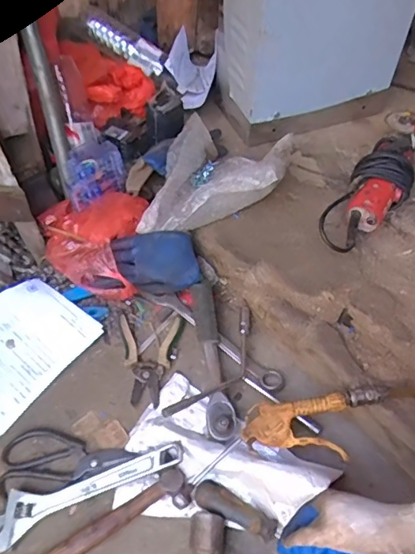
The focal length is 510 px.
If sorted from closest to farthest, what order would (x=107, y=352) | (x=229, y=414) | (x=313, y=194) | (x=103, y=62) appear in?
(x=229, y=414)
(x=107, y=352)
(x=313, y=194)
(x=103, y=62)

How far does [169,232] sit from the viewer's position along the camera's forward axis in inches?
31.39

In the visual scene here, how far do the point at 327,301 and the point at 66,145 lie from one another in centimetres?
48.0

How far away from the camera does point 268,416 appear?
24.85 inches

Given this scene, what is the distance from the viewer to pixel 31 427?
70.5cm

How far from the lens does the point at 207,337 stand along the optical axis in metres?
0.76

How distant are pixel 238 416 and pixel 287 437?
9.7 cm

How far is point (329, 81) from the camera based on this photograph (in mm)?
914

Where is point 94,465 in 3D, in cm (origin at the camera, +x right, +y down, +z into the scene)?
(-14.3, 23.9, 66.3)

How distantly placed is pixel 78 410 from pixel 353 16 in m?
0.76

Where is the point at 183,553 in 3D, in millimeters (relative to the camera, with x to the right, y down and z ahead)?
(-28, 325, 606)

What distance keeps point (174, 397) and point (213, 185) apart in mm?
317

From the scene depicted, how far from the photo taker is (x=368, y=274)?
0.78 meters

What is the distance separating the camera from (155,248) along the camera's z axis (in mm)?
793

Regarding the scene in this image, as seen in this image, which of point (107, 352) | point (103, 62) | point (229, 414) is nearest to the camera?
point (229, 414)

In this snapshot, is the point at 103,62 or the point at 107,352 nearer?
the point at 107,352

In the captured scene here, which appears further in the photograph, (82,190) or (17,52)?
(82,190)

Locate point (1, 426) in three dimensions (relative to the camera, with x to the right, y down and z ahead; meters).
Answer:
(-0.272, 0.198, 0.698)

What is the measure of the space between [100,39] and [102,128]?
207 millimetres

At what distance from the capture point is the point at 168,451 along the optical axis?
0.66 meters

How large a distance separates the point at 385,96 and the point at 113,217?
61.7 centimetres

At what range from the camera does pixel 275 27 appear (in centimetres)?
79.0

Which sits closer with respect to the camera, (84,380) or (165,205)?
(84,380)
